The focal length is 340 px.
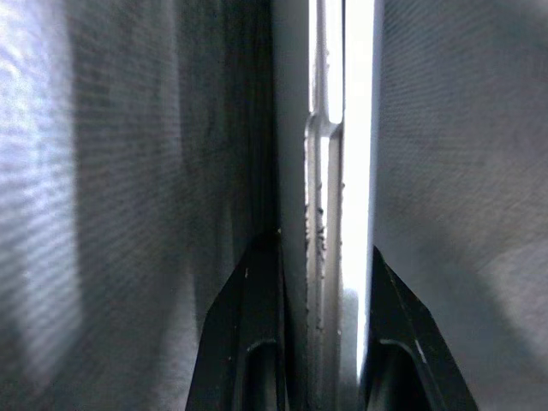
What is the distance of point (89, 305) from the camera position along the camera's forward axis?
0.209 ft

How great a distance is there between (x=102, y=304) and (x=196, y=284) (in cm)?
3.1

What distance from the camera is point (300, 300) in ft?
0.203

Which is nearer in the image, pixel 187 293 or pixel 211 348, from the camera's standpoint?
pixel 211 348

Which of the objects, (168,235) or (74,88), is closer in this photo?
(74,88)

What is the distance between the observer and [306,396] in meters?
0.067

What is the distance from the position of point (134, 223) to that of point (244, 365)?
35mm

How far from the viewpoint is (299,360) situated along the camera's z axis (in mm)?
66

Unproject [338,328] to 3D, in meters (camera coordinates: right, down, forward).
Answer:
(0.011, 0.021, 0.057)

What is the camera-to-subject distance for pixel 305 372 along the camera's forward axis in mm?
64

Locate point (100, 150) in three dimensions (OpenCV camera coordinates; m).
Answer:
(-0.031, -0.010, 0.061)

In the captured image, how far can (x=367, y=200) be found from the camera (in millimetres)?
56

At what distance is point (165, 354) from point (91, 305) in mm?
28

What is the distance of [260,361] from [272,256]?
0.90 inches

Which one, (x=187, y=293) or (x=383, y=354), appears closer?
(x=383, y=354)

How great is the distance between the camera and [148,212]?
0.071 metres

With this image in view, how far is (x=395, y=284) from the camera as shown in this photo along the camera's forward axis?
0.073m
